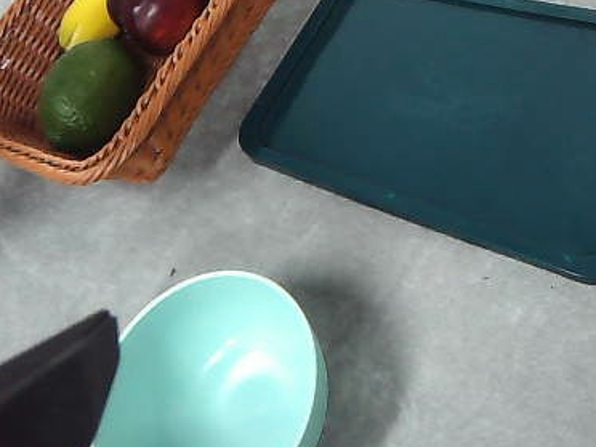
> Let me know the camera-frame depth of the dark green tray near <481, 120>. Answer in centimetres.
41.4 cm.
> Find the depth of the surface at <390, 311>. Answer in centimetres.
39.3 cm.
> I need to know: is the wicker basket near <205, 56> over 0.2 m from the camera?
Yes.
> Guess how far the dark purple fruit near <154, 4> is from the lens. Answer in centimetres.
49.8 cm.
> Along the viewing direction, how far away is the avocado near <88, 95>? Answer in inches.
19.1 in.
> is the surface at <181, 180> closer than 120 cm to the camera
Yes.
